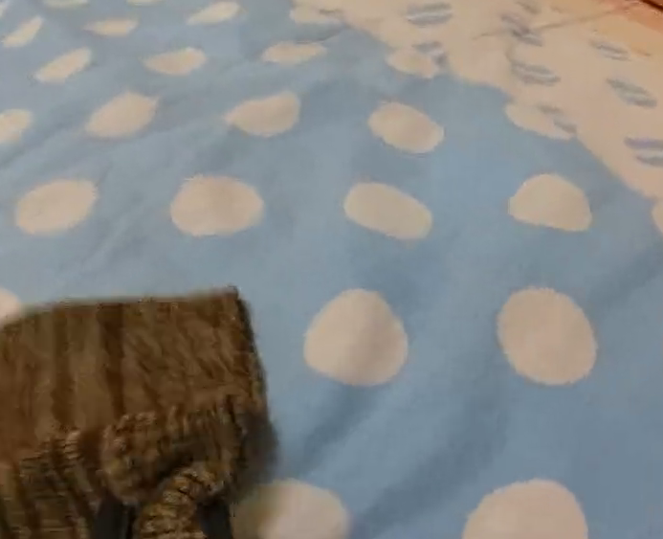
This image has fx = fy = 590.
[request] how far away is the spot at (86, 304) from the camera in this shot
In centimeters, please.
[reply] about 15.0 cm
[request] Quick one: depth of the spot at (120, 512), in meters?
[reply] about 0.099 m
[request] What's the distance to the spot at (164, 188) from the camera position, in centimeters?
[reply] about 20.6 cm
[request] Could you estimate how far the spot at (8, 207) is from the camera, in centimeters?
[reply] about 20.0 cm
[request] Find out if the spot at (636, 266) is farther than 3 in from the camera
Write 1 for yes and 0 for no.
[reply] 1
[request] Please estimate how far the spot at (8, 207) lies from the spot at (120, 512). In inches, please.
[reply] about 5.9 in
